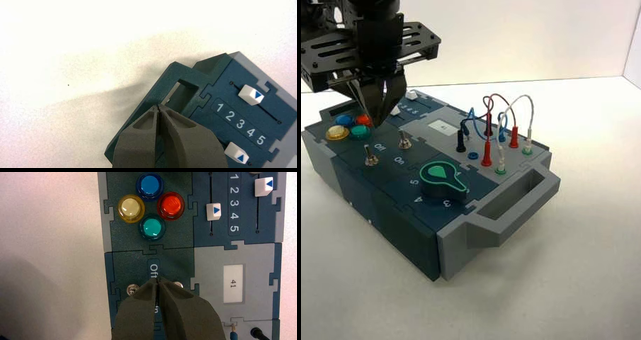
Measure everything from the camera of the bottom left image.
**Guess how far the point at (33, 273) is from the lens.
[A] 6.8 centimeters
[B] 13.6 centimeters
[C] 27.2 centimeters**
C

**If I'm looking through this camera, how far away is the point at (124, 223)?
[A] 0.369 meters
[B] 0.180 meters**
B

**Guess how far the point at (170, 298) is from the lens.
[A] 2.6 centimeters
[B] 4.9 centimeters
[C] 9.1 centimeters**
C

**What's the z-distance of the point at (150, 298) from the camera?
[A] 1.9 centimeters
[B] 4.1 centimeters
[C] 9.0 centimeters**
C

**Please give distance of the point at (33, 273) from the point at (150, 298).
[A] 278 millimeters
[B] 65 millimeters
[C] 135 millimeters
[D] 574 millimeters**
A

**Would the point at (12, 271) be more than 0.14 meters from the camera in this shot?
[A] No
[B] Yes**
B

